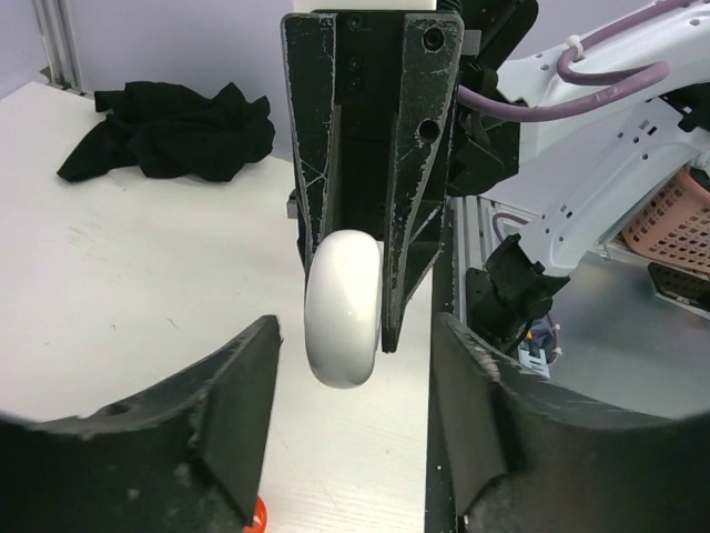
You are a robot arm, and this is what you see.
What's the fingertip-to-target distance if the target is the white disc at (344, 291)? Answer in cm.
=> 3.2 centimetres
